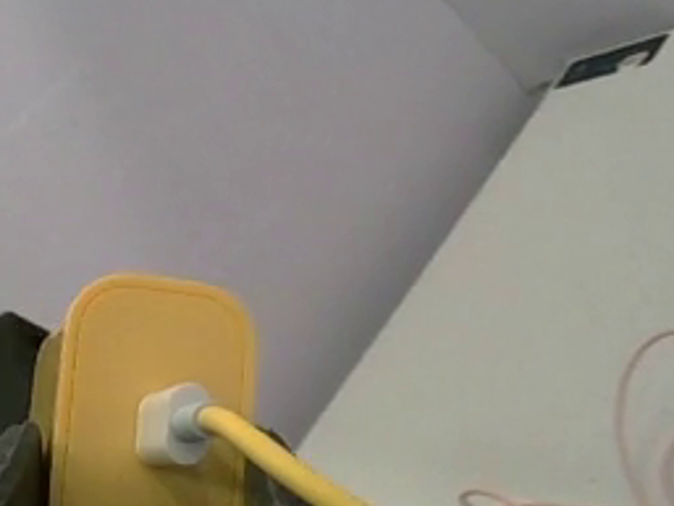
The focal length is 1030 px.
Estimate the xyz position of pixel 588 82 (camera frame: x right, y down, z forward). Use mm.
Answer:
(206, -140, 910)

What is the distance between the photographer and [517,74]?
1012 millimetres

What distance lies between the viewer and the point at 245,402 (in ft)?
0.47

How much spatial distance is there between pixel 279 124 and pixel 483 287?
0.23m

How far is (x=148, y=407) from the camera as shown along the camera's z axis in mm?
135

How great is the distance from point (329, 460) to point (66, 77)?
358 mm

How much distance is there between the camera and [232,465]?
137 millimetres

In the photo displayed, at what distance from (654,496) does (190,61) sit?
0.51 m

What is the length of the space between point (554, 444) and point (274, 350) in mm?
317

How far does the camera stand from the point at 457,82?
981mm

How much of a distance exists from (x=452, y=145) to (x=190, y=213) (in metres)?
0.27

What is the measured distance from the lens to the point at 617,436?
1.888 feet

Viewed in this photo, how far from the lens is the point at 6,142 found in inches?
30.16

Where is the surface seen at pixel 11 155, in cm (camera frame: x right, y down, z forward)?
(-24.8, -7.5, 76.8)

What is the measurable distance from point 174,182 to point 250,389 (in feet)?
2.31

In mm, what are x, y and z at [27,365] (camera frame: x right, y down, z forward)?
(-86, 31, 277)

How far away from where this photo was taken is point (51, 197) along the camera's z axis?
781 millimetres

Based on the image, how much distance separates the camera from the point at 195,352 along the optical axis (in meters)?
0.14
